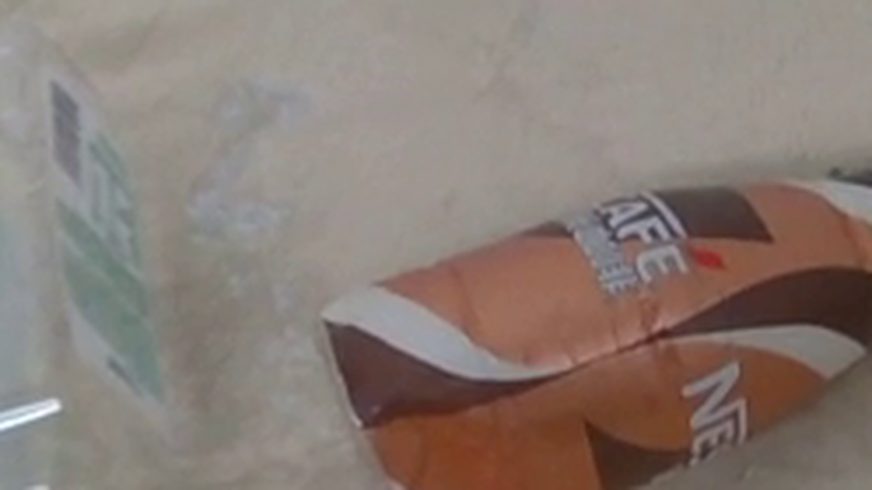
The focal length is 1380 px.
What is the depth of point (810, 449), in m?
0.302
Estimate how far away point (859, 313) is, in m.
0.279
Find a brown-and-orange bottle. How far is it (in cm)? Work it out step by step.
Position in the image: (604, 348)
Edge pixels: (684, 192), (773, 424)
Span in pixels = sqrt((773 - 684)^2 + (424 - 192)^2) = 248 px
Real span ≈ 5.0 cm
Depth = focal length * real span / span in pixels = 1380 * 5.0 / 248 = 27.8 cm
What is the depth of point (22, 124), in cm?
33.6
